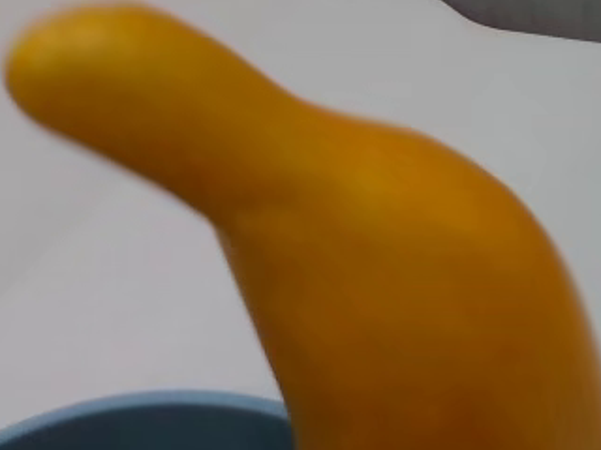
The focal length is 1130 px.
Pick the farther one: point column 367, row 17 or point column 539, row 188.

Point column 367, row 17 sits farther back.

Can you tell if point column 213, row 321 is closer to the camera than point column 397, row 90? Answer yes or no.

Yes

Which is the more faraway one, point column 481, row 19 or point column 585, row 250?

It's point column 481, row 19.

Does the gap between the lens and point column 554, row 220 exceed 1000 millimetres? Answer yes or no.

No

From point column 554, row 220, how far is point column 367, row 17 in millimetres? No need to be exact.

Close to 189 millimetres.

